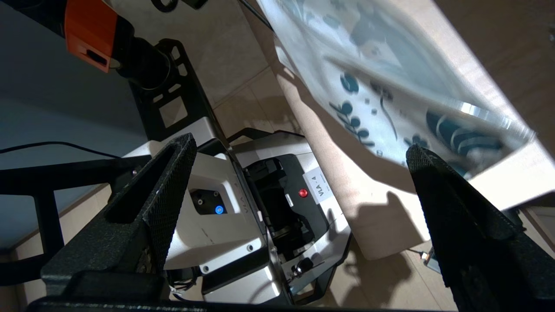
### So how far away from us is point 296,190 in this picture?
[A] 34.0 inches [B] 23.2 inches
A

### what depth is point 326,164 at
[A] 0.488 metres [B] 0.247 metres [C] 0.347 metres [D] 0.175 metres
C

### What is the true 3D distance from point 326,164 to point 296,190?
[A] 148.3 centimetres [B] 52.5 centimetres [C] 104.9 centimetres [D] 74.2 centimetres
B

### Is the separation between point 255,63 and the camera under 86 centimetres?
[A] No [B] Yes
A

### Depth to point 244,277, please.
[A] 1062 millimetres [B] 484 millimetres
B

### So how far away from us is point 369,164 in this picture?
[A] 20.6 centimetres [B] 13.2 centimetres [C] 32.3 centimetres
C

